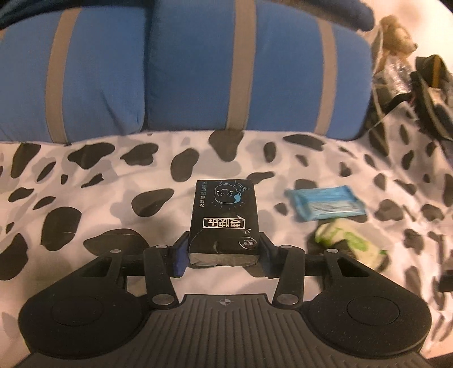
Along the camera's depth axis, is the black tissue pack at column 224, row 221 closer or farther than the blue pillows at column 255, row 79?
Options: closer | farther
closer
Is the black tissue pack at column 224, row 221 too wide for the fingers, given they open to 1.3 inches?
Options: Yes | No
Yes
The black tissue pack at column 224, row 221 remains still. In the picture, must the blue pillows at column 255, row 79 travel down or up to get to it?
Options: up | down
down
